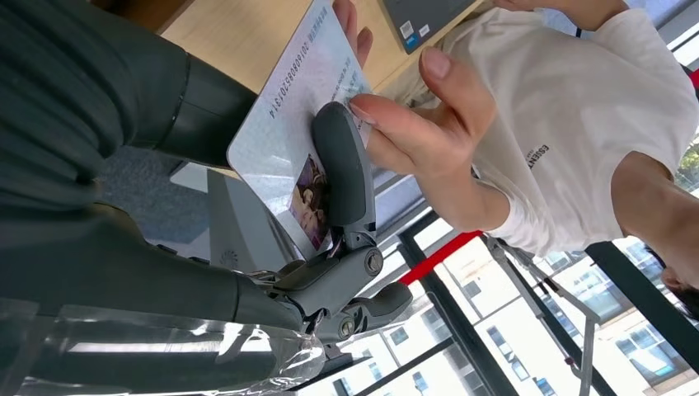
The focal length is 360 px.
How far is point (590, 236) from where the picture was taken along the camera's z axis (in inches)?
28.47

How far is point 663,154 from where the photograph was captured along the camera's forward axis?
2.149ft

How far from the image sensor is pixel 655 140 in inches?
25.96

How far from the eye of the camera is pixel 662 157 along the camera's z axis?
0.65 metres

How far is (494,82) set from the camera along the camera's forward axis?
82.2 cm

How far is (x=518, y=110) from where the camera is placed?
2.596 feet

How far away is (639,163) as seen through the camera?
66.1 centimetres

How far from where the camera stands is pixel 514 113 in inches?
31.37
